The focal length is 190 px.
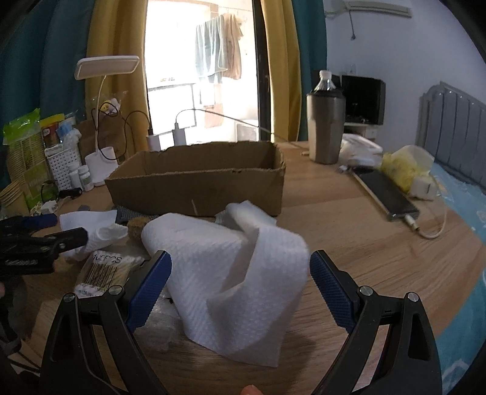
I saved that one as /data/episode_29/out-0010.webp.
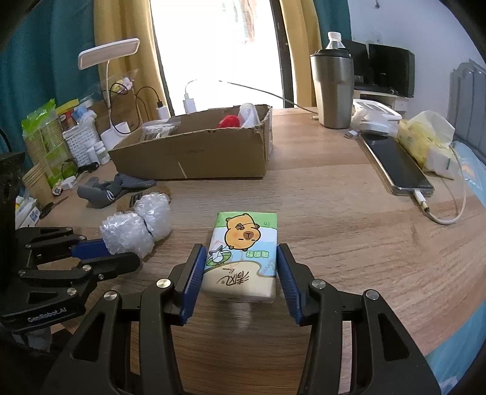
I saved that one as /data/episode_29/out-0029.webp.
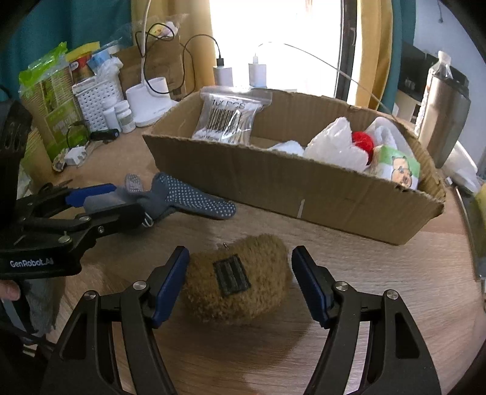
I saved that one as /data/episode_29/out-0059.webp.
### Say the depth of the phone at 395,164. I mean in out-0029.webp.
Approximately 19.5 cm.

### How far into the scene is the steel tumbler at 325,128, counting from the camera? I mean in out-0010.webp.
Approximately 34.3 cm.

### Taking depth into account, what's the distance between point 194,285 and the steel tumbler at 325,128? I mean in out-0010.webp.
Approximately 37.1 cm.

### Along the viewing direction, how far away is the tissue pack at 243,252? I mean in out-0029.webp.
Approximately 11.5 cm.

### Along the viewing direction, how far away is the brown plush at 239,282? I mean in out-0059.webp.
Approximately 9.6 cm.

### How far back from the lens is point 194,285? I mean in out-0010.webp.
Approximately 11.9 cm.

